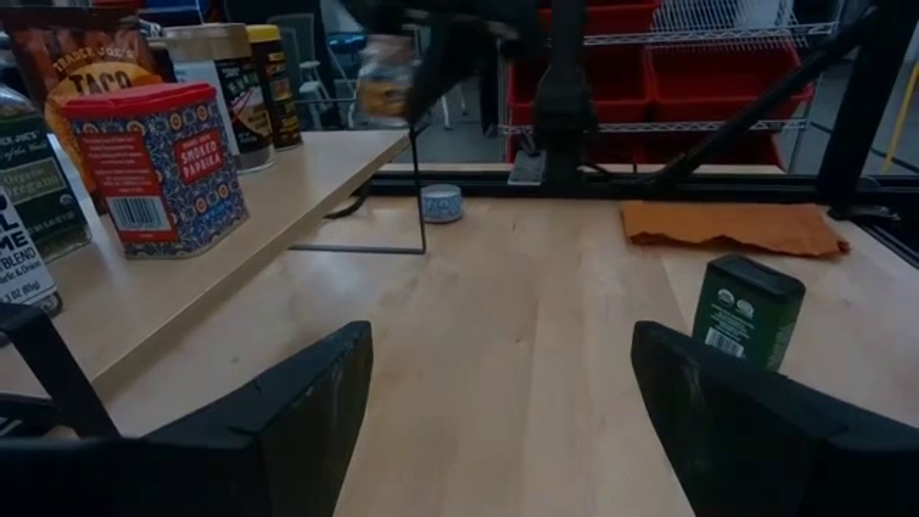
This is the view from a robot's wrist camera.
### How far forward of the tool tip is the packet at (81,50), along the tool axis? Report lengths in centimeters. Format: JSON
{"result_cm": 22.7}

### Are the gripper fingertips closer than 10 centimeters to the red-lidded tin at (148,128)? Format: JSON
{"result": false}

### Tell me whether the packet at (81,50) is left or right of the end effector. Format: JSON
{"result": "left"}

